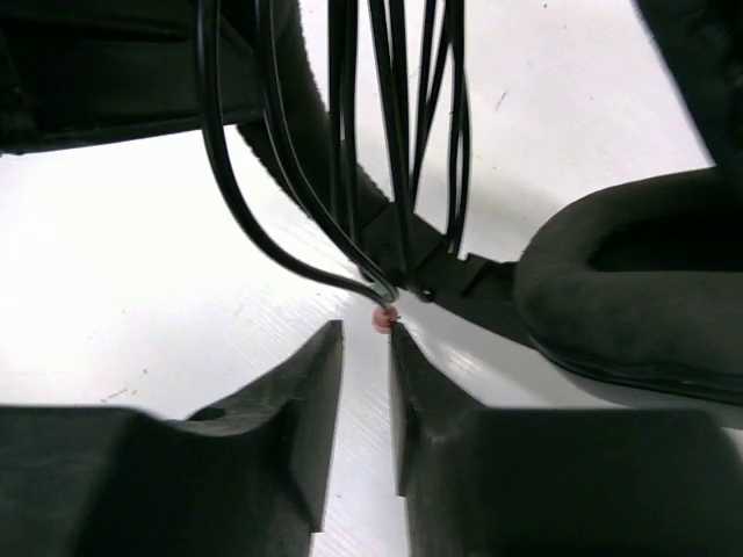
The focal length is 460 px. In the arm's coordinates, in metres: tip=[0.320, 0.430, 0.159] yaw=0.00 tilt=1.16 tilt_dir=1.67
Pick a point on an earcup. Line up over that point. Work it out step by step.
Earcup: pixel (628, 287)
Where the gripper would land: (421, 367)
Offset right in the picture ≈ 0.069 m
Offset up in the picture ≈ 0.001 m
Picture right, in the arm's axes = (cos(yaw), sin(yaw)) = (cos(0.00), sin(0.00)) = (1.000, 0.000)
Picture up, in the arm's axes = (-sin(yaw), cos(yaw)) = (0.000, 1.000)
Move = offset right × picture right + offset up × picture up = 0.069 × (1.000, 0.000) + 0.001 × (0.000, 1.000) = (0.069, 0.001) m
Target = tip + move = (0.320, 0.430) + (0.069, 0.001) = (0.389, 0.431) m
Length of the move = √(0.069² + 0.001²) = 0.069 m
Already lined up (within 0.02 m)? 0.069 ≥ 0.02, so no
